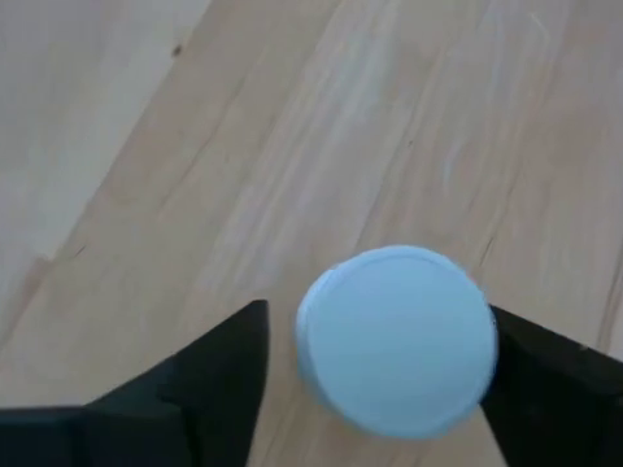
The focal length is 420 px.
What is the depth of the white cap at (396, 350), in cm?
7.6
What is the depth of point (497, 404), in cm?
8.7
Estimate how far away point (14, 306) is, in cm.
14.7
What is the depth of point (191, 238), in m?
0.157
